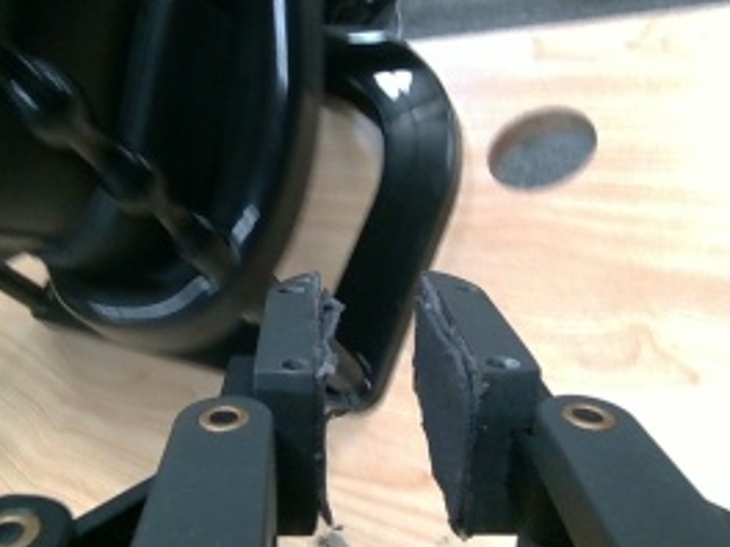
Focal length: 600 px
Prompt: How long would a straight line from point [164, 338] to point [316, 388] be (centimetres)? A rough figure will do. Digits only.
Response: 13

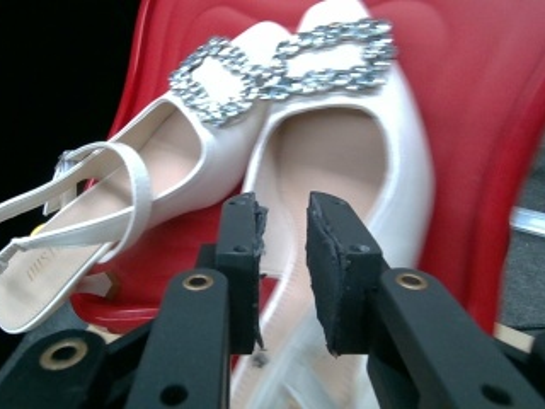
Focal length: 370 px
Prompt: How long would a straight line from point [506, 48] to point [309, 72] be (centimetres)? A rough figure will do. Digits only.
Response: 9

